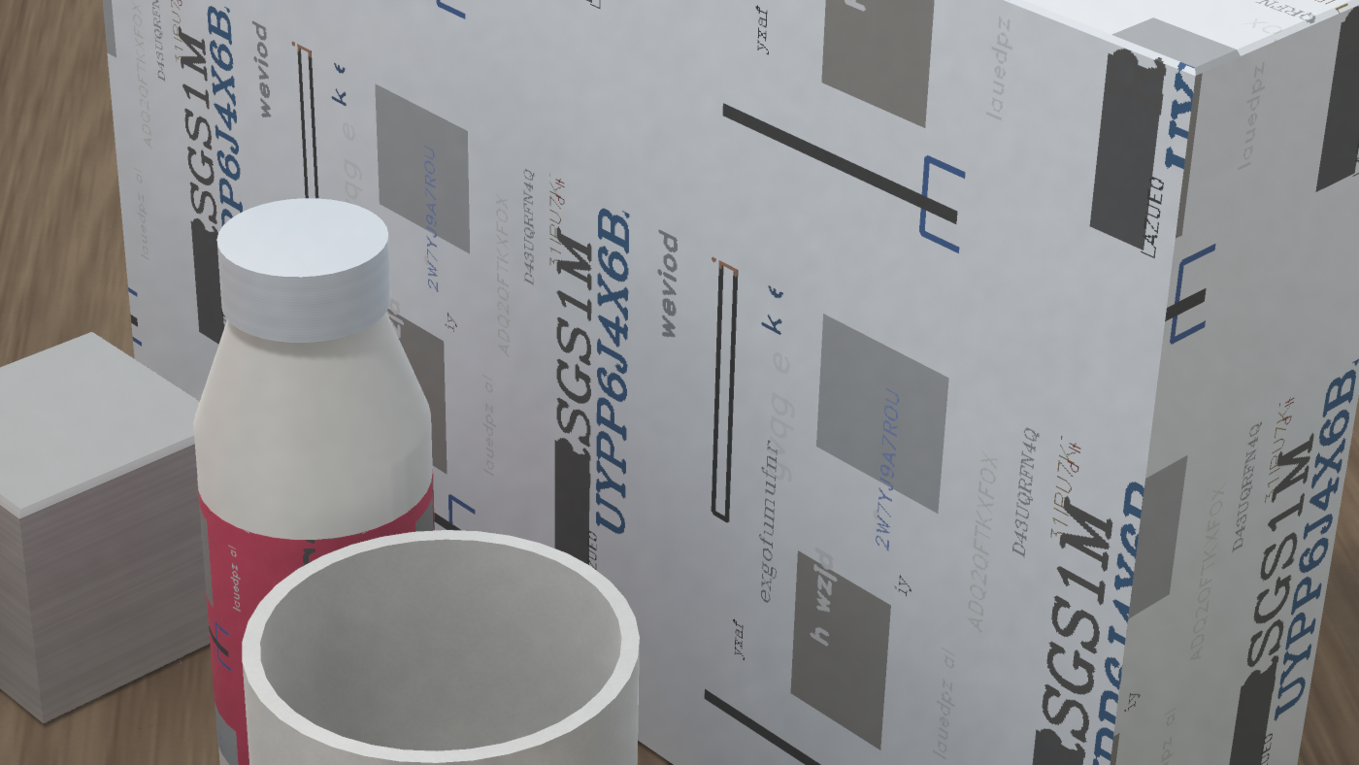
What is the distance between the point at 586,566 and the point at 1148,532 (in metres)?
0.101

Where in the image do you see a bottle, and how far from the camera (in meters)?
(301, 418), 0.495 meters

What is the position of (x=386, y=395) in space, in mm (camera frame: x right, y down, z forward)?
(-52, 2, 502)

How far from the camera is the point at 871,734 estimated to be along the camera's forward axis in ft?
1.688

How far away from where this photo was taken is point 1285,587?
0.489 m

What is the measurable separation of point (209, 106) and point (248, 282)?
5.35 inches

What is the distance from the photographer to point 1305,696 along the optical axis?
51.1 centimetres

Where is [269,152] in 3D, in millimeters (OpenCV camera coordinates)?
(-88, -49, 601)

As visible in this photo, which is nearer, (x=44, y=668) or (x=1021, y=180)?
(x=1021, y=180)

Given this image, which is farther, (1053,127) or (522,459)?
(522,459)

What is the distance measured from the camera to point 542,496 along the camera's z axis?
568mm

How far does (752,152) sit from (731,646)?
104 mm

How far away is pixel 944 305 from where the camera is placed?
0.461m

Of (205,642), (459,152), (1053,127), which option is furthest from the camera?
(205,642)

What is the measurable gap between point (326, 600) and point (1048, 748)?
0.128 m

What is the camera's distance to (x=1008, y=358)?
1.491 ft

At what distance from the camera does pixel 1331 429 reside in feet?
1.567

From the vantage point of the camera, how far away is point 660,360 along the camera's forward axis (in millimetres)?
523
